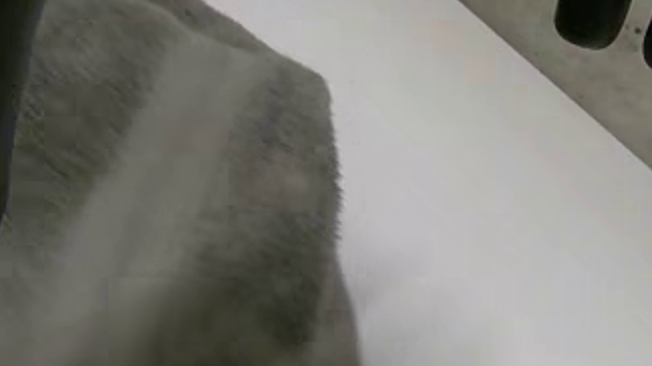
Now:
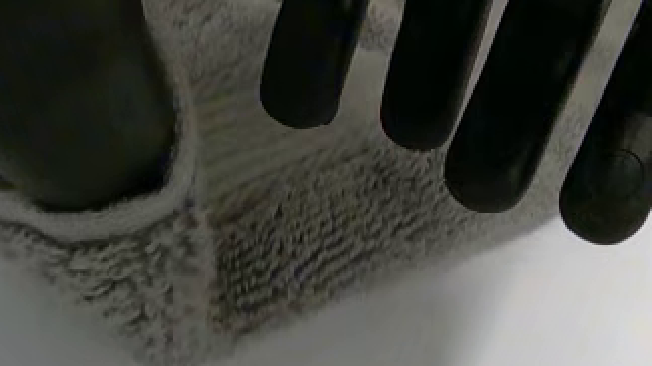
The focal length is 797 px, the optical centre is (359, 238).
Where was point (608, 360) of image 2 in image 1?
out of view
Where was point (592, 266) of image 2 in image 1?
out of view
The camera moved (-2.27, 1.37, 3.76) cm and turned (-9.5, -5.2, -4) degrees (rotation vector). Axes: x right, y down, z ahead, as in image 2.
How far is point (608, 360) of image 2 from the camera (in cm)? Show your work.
In image 1: out of view, so can't triangulate
Depth ≈ 22.6 cm
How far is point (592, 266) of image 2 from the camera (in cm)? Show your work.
In image 1: out of view, so can't triangulate
Depth ≈ 24.8 cm
